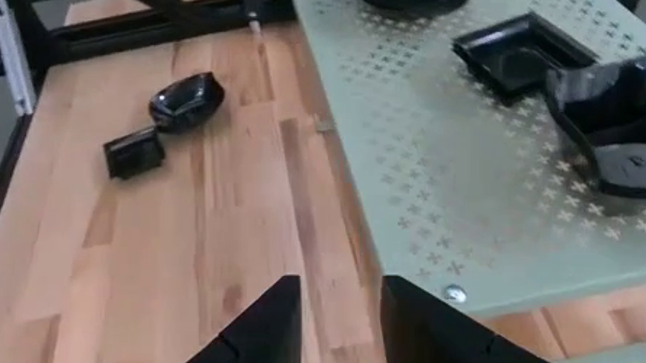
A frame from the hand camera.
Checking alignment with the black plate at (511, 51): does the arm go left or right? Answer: Right for the black plate at (511, 51).
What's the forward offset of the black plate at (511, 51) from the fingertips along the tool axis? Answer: The black plate at (511, 51): 8.8 inches.
